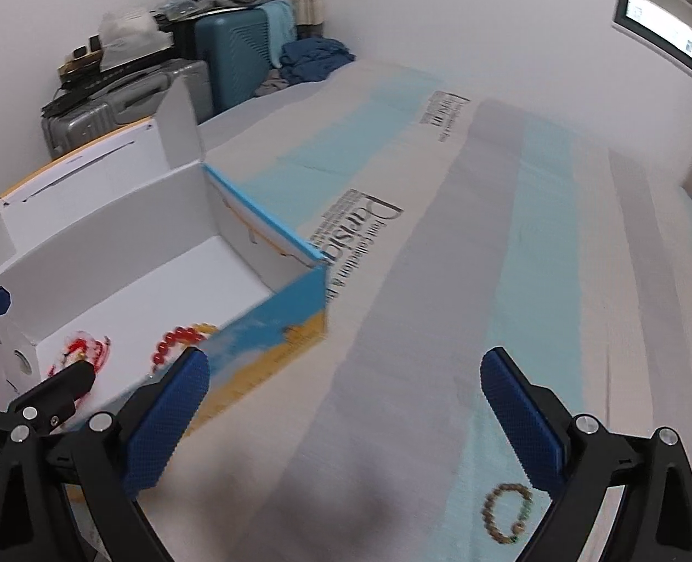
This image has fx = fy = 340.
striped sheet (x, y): 531,230
